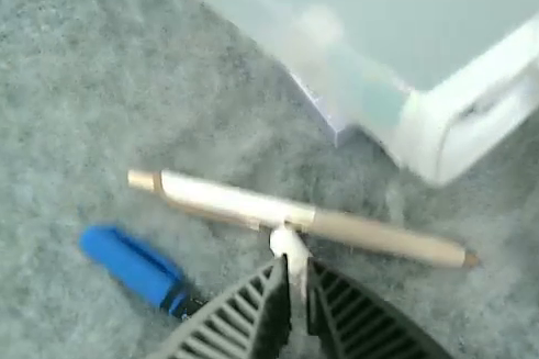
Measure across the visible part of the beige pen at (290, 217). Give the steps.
Real span ≈ 15.5 cm
Endpoints: (129, 180), (477, 262)
Apparent span = √((477 − 129)² + (262 − 180)²) = 358 px
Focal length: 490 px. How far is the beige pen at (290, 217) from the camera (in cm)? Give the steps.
Distance = focal length × real span ÷ apparent span = 490 × 15.5 ÷ 358 = 21.2 cm
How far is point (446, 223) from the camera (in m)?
0.217
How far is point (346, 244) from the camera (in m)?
0.210
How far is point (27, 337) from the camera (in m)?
0.194
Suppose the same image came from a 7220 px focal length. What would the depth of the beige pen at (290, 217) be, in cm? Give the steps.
Distance = focal length × real span ÷ apparent span = 7220 × 15.5 ÷ 358 = 312.6 cm
